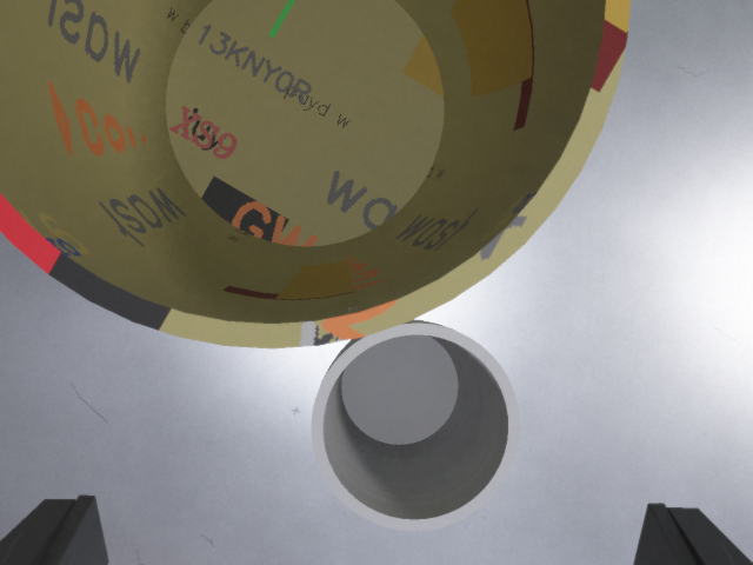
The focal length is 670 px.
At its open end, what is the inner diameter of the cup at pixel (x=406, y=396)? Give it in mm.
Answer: 47 millimetres
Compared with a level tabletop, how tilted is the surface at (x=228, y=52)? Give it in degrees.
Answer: 0 degrees
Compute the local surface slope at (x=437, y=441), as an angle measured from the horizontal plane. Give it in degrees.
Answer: 84 degrees
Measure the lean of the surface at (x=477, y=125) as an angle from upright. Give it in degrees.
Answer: 16 degrees
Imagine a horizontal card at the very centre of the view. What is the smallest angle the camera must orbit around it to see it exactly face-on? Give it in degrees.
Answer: 3 degrees
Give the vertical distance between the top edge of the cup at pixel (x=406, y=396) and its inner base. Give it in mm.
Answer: 55 millimetres
